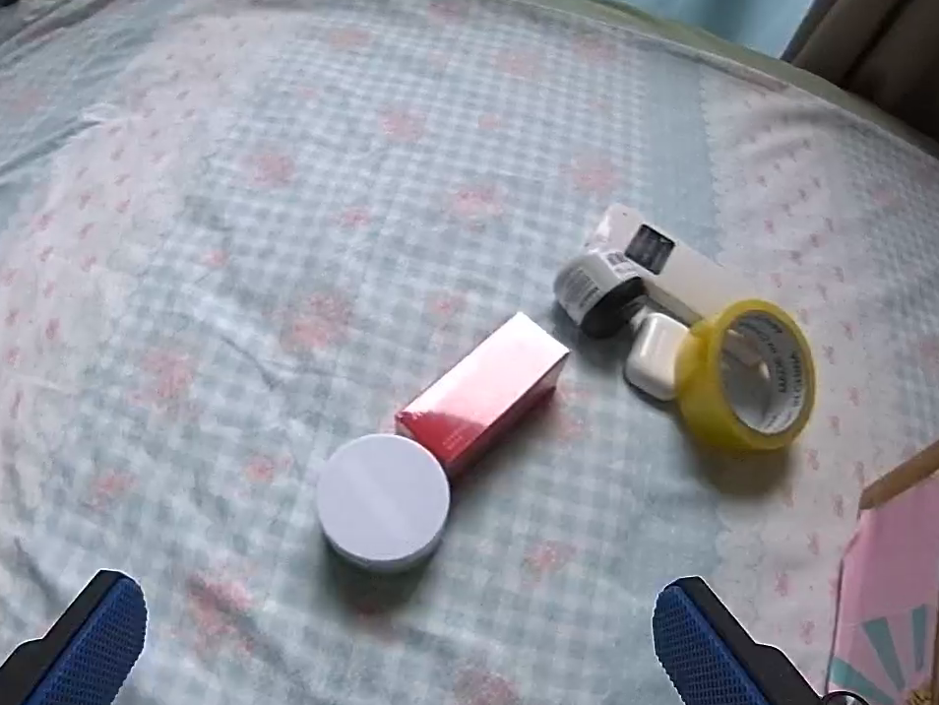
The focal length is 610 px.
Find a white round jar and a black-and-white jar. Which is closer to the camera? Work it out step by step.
White round jar: at (385, 503), depth ≈ 30.4 cm
Black-and-white jar: at (595, 288), depth ≈ 36.3 cm
Depths: 30.4 < 36.3
Closer: white round jar
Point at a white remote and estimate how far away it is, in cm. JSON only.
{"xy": [667, 258], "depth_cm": 40.2}
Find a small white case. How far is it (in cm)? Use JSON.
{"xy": [655, 352], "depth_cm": 37.2}
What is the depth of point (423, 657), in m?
0.304
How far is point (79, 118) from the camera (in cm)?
49.8
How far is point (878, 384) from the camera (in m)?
0.375
